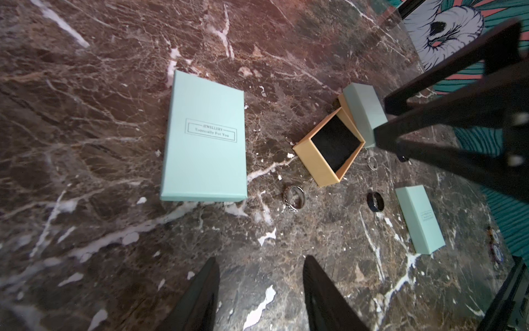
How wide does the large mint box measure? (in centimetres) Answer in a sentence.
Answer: The width across the large mint box works out to 5.0 cm.
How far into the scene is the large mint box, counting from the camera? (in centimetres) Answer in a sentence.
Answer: Relative to the camera, the large mint box sits at a depth of 12.0 cm.
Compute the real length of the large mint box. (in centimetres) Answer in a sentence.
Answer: At its longest, the large mint box measures roughly 8.1 cm.
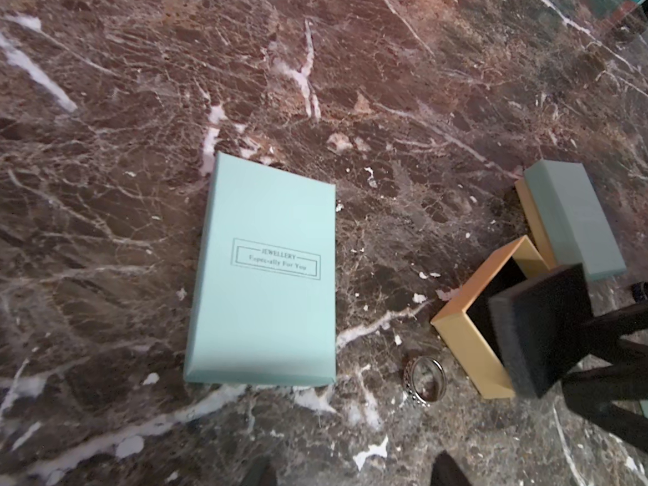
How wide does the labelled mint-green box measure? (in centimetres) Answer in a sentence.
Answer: The width across the labelled mint-green box works out to 5.1 cm.
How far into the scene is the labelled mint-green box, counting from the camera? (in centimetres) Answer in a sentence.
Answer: Relative to the camera, the labelled mint-green box sits at a depth of 13.7 cm.
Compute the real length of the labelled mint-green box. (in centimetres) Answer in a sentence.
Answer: At its longest, the labelled mint-green box measures roughly 8.0 cm.
